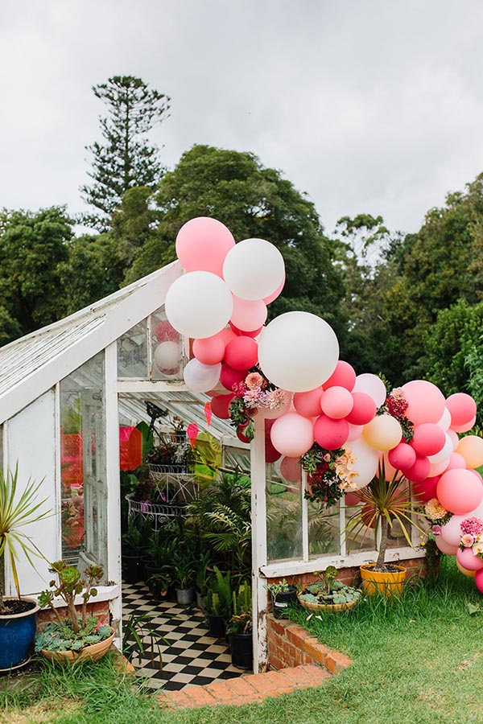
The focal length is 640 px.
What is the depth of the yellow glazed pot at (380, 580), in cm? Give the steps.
Endpoints: (360, 576), (406, 576)
Actual size ≈ 36.4 cm
Size in pixels = 406 − 360 = 46 px
Distance from the camera = focal length × actual size / size in pixels = 640 × 36.4 / 46 = 506.4 cm
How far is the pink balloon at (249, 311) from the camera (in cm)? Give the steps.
Endpoints: (248, 300), (248, 332)
Actual size ≈ 22.7 cm
Size in pixels = 332 − 300 = 32 px
Distance from the camera = focal length × actual size / size in pixels = 640 × 22.7 / 32 = 454.0 cm
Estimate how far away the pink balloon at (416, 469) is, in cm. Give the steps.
Endpoints: (428, 459), (410, 481)
Actual size ≈ 22.4 cm
Size in pixels = √((428 − 410)² + (481 − 459)²) = 28 px
Distance from the camera = focal length × actual size / size in pixels = 640 × 22.4 / 28 = 512.0 cm
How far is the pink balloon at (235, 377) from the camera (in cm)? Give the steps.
Endpoints: (221, 365), (247, 374)
Actual size ≈ 20.0 cm
Size in pixels = √((247 − 221)² + (374 − 365)²) = 28 px
Distance from the camera = focal length × actual size / size in pixels = 640 × 20.0 / 28 = 457.1 cm
